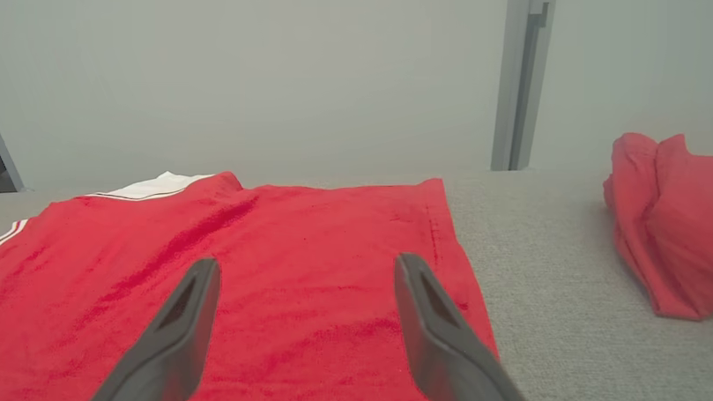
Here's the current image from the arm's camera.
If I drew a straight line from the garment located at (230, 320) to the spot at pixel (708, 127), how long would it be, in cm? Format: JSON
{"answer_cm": 83.5}
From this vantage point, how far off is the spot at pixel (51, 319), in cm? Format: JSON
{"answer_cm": 26.7}
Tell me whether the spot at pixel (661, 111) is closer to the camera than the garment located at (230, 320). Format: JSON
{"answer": false}
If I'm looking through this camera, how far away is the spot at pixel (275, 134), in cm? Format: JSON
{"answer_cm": 79.2}
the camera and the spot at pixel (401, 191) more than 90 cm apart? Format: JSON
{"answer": false}
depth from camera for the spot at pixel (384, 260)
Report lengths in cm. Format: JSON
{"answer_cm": 32.0}
